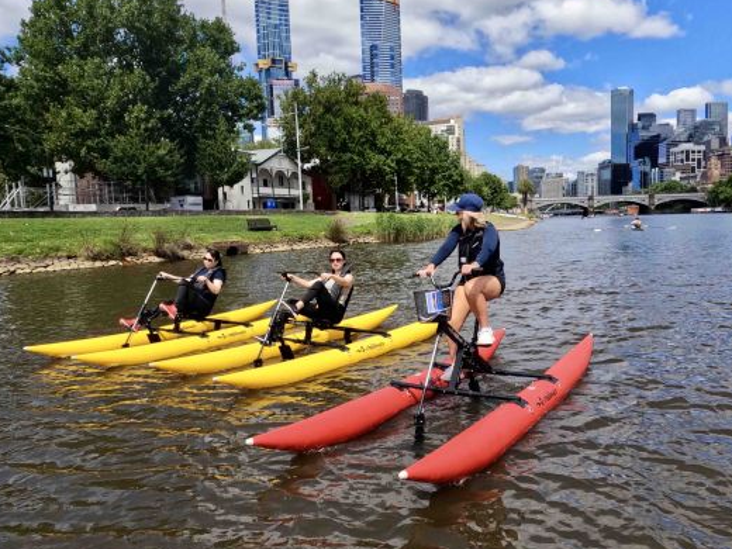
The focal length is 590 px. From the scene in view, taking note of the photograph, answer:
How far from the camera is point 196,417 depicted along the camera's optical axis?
837 cm

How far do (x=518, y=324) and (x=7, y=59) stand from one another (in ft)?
178

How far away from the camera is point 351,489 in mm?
5995

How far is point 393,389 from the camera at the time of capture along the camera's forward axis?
8156mm

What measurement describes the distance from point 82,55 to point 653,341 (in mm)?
61236

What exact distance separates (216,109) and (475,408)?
2326 inches

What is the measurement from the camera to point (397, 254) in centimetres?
3842

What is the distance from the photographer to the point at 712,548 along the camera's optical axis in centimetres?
467

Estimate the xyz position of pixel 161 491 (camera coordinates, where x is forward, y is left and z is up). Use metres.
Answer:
(6.17, 2.05, -2.20)

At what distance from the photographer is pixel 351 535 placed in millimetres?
5127

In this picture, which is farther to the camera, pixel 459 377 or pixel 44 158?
pixel 44 158

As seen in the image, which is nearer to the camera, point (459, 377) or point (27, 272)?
point (459, 377)

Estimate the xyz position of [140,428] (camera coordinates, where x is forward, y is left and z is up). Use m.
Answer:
(7.99, 2.92, -2.02)

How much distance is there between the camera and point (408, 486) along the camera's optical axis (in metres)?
6.00

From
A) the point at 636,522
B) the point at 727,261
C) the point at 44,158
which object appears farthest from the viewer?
the point at 44,158

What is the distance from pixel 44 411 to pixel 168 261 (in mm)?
28449

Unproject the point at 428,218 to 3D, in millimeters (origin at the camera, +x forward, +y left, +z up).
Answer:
(59435, -6499, 5637)

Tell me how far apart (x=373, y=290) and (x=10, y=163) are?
4433cm

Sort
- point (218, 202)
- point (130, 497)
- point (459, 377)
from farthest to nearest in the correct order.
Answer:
point (218, 202)
point (459, 377)
point (130, 497)

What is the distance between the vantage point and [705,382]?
29.1ft

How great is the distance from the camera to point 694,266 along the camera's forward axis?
86.2 feet

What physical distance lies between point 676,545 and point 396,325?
10.6 m

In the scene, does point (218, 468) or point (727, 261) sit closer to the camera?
point (218, 468)
